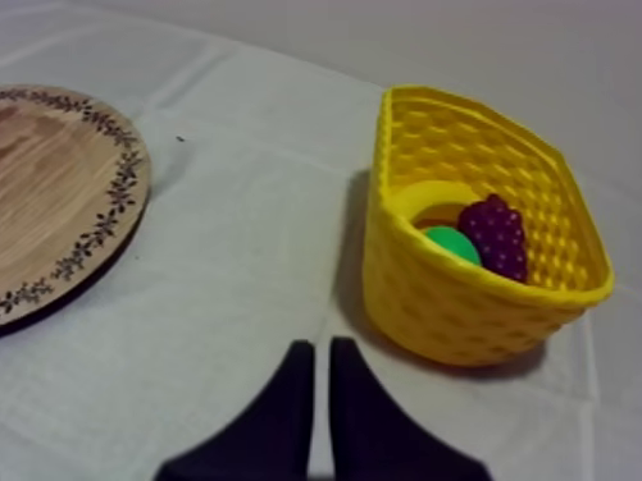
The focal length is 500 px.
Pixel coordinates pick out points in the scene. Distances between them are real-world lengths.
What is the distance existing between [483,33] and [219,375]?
50.0 cm

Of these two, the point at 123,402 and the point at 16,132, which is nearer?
the point at 123,402

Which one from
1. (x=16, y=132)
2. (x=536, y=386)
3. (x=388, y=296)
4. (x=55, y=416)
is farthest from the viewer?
(x=16, y=132)

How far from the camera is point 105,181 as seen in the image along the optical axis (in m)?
0.363

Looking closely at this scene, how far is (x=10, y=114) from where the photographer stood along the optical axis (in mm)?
400

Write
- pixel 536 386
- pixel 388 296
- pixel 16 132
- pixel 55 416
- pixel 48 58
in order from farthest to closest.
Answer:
pixel 48 58, pixel 16 132, pixel 536 386, pixel 388 296, pixel 55 416

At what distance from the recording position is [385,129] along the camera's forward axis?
326 millimetres

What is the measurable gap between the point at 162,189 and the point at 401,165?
205 millimetres

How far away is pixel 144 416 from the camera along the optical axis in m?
0.254

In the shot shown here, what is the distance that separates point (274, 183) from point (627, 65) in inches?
18.78

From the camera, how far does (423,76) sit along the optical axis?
599 mm

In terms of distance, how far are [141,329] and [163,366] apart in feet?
0.098

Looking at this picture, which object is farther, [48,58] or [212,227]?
[48,58]

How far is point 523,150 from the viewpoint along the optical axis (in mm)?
417

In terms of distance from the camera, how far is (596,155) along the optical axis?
601 mm

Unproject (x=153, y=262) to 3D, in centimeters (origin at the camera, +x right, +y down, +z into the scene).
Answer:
(-11.6, 1.5, 33.2)

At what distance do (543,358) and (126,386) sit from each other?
30.5 cm

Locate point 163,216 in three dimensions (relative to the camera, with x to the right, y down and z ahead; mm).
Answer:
(-119, -18, 364)

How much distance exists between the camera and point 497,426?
30.7 cm

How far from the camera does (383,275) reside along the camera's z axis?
0.298 meters

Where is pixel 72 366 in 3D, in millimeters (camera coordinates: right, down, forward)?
(-147, 74, 261)

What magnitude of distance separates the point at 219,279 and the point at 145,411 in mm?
111

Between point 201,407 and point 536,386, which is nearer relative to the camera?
point 201,407
